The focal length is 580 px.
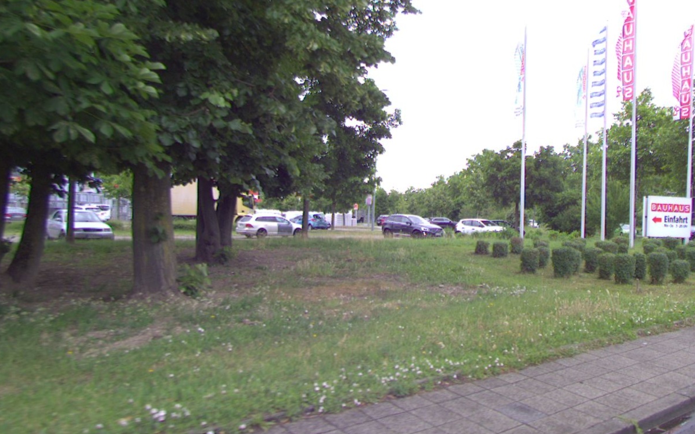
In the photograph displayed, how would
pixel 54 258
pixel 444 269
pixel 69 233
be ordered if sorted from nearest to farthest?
pixel 444 269, pixel 54 258, pixel 69 233

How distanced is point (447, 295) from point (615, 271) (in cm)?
534

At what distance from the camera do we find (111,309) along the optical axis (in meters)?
8.52

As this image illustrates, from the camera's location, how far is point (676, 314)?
755 centimetres

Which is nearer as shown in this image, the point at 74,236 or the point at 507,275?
the point at 507,275

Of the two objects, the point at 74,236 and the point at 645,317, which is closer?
the point at 645,317

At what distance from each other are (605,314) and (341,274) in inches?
282

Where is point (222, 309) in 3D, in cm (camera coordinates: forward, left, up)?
(794, 167, -121)

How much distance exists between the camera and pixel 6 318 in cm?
766

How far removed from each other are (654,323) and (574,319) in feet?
3.50

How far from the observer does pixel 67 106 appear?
5.93 m

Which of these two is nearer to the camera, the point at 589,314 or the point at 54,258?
the point at 589,314

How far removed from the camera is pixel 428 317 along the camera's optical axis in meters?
7.67

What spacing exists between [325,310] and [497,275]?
648cm

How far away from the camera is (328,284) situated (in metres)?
11.6

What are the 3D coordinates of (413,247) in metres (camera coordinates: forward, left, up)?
(21.31, -2.49, -1.12)

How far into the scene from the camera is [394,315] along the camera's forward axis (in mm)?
7769

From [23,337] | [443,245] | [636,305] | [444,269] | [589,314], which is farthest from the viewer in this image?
[443,245]

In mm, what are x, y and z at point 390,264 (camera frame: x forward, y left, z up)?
(15933, -1226, -1263)

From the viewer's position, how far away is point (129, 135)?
23.5 ft

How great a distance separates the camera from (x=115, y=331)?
7.09m

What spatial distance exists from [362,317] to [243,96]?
346 centimetres

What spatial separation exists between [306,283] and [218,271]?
12.2 feet
